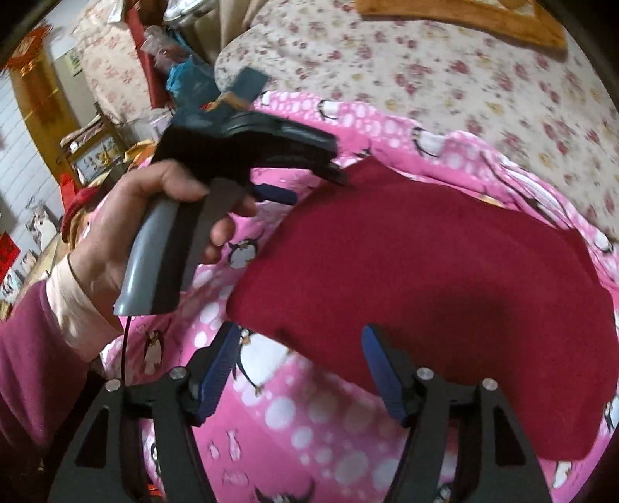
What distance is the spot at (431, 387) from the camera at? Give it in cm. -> 6.4 centimetres
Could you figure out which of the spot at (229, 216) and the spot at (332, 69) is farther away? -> the spot at (332, 69)
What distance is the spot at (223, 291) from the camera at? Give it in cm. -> 21.6 centimetres
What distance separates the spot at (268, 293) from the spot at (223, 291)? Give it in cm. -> 5.8 centimetres
